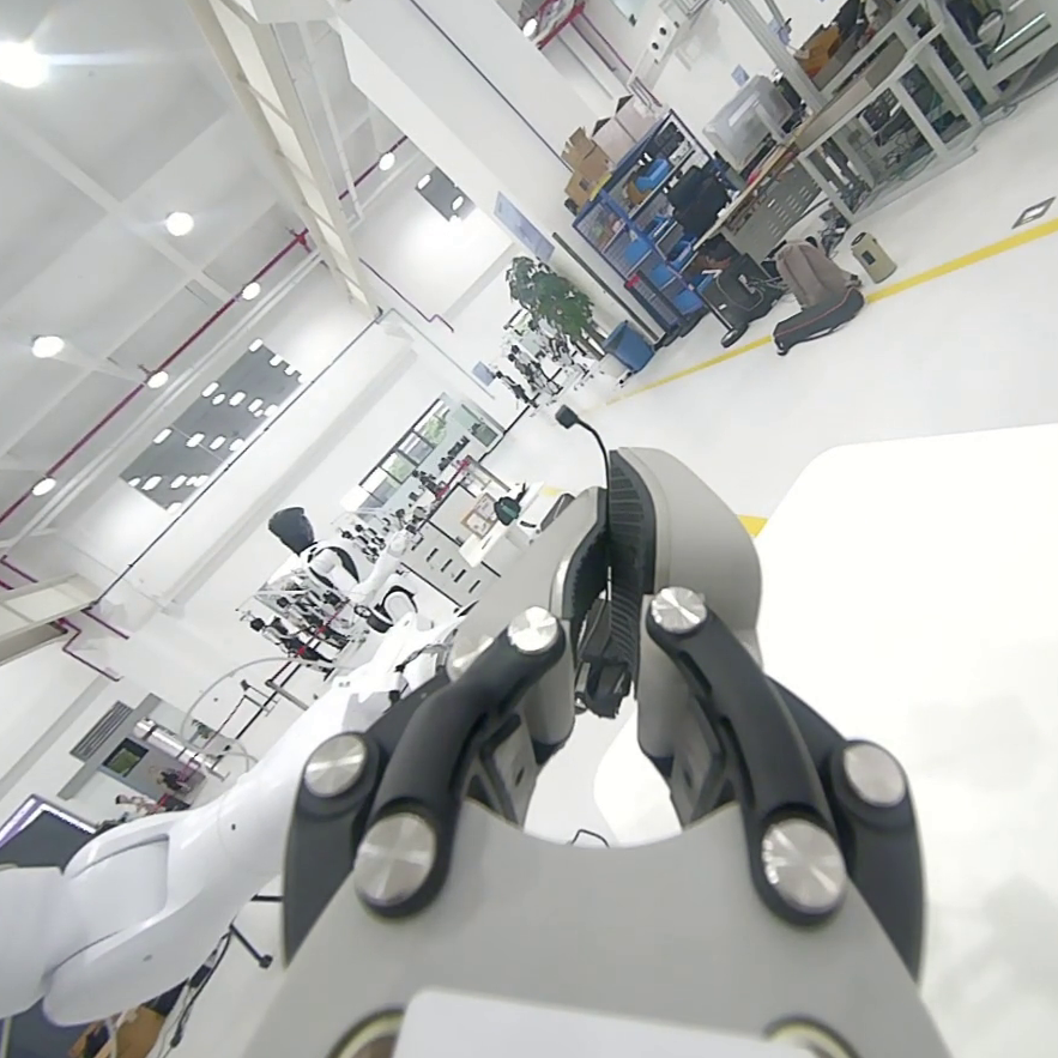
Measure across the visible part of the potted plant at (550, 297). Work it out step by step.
Real span ≈ 117.3 cm
Endpoints: (509, 267), (598, 332)
Span in pixels = √((598 − 509)² + (332 − 267)²) = 110 px
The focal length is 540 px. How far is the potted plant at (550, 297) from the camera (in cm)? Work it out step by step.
Depth = focal length × real span / span in pixels = 540 × 117.3 / 110 = 575.8 cm
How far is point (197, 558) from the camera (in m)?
6.632
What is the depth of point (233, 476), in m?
6.833
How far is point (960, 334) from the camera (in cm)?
200.8
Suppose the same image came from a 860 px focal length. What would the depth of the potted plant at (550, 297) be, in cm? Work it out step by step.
Depth = focal length × real span / span in pixels = 860 × 117.3 / 110 = 917.1 cm
